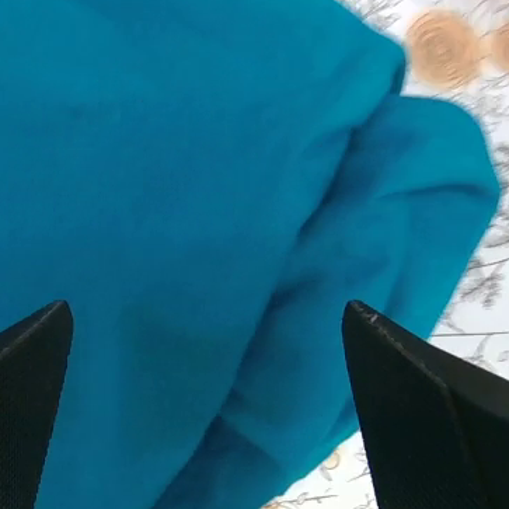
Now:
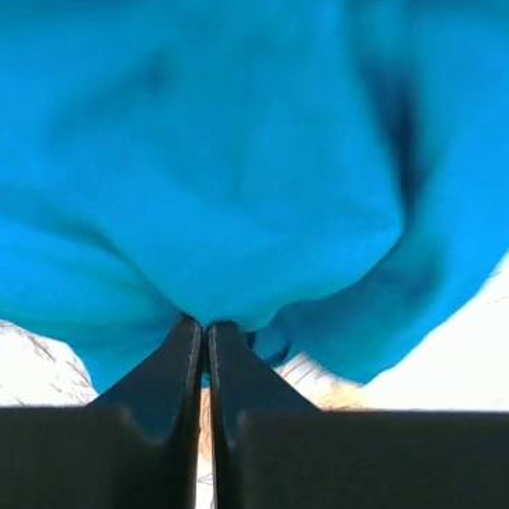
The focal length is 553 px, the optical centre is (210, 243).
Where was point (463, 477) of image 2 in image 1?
on the gripper
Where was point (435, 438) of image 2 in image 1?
on the gripper
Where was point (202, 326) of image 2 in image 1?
on the gripper
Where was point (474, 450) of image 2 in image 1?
on the gripper
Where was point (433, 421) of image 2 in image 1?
on the gripper
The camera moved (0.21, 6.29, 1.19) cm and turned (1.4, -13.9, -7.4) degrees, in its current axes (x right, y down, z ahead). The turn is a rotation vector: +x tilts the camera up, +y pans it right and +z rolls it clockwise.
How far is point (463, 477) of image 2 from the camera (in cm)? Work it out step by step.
In image 1: it moves with the camera, so can't triangulate
Depth ≈ 3.1 cm
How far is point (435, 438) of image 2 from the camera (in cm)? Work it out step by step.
In image 1: it moves with the camera, so can't triangulate
Depth ≈ 3.3 cm
